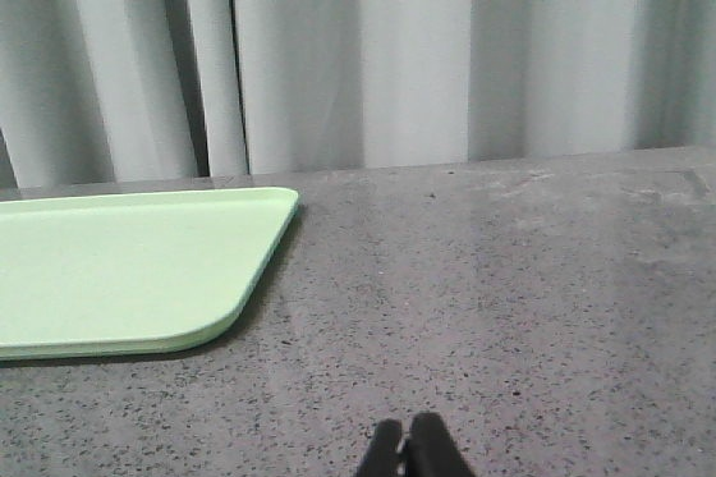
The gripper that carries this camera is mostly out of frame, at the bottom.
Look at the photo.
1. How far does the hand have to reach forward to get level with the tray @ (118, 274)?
around 11.7 inches
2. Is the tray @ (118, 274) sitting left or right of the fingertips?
left
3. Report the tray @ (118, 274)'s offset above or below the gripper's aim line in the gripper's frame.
down: 2.6 inches
